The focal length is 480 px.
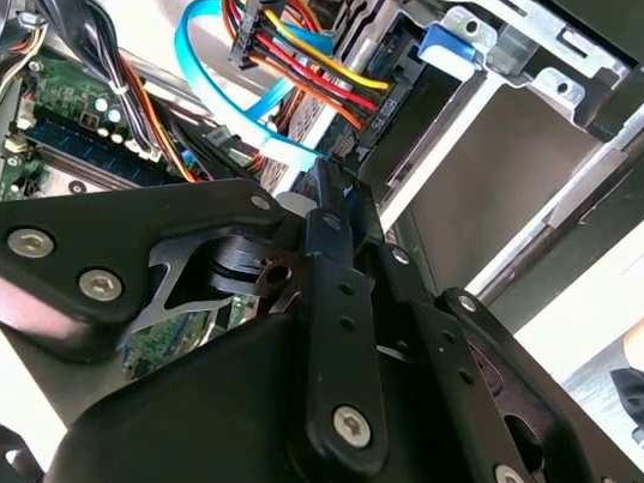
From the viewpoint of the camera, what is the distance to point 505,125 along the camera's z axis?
9.35 inches

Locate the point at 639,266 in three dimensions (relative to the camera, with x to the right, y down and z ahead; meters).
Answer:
(0.257, 0.020, 0.392)

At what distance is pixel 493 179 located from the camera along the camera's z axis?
23.0 cm

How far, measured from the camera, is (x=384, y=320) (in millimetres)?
107

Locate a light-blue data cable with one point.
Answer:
(214, 85)

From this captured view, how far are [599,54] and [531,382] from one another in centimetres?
9.2

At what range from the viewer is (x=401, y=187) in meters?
0.17

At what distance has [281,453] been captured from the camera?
6.5 centimetres

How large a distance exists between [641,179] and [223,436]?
5.77 inches

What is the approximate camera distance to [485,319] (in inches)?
4.49

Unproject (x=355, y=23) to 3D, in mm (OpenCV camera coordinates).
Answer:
(14, -88, 189)

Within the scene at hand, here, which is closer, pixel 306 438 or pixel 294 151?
pixel 306 438

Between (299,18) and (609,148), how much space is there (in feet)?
0.39

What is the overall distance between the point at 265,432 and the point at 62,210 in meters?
0.05

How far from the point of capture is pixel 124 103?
232 mm

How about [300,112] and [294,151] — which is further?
[300,112]

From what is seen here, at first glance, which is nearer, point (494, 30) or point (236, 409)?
point (236, 409)

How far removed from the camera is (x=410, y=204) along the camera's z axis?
11.95 inches
